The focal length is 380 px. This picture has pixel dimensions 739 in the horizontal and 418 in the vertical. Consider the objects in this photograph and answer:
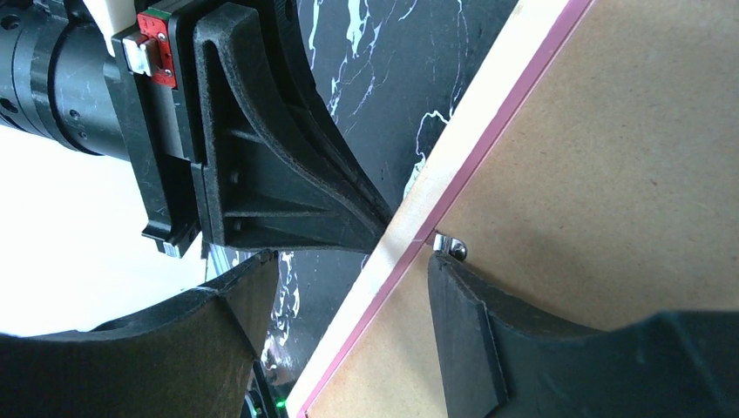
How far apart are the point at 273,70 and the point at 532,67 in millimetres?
89

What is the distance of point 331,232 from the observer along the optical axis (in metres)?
0.173

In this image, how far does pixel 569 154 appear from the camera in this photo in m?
0.106

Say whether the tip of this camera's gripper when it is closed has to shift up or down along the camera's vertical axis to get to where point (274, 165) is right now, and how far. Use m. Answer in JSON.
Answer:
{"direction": "up", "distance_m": 0.036}

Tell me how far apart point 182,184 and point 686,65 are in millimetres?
156

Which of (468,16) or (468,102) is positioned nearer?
(468,102)

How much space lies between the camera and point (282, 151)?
5.19 inches

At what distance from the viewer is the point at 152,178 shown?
0.434ft

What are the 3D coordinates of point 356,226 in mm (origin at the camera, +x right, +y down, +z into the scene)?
(-6, 6, 168)

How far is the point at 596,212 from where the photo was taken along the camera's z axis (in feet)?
0.334

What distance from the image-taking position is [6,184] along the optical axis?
41.8 cm

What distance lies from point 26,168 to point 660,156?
561 millimetres

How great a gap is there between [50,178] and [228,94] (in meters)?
0.454

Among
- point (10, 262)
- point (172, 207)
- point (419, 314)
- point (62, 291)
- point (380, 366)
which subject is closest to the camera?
point (172, 207)

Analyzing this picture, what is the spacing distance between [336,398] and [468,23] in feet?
0.719

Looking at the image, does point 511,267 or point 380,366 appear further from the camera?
point 380,366

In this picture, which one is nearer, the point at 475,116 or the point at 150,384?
the point at 150,384

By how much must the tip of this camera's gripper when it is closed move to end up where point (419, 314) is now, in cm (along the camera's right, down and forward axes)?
(2.9, 2.7, 1.6)

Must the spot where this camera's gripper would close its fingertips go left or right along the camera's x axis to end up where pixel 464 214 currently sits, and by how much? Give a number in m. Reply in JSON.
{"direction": "right", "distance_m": 0.042}

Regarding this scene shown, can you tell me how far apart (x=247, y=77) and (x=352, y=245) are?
0.089 metres

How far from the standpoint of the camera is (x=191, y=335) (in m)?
0.077

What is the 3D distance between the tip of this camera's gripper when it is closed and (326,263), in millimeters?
114

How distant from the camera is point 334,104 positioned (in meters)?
0.236

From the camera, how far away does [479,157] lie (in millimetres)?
129

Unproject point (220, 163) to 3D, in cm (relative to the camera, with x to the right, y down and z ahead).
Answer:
(-5.4, -1.8, 13.5)

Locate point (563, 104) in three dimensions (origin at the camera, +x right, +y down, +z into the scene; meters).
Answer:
(0.055, -0.031, 0.107)

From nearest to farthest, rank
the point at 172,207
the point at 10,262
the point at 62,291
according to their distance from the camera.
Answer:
1. the point at 172,207
2. the point at 10,262
3. the point at 62,291
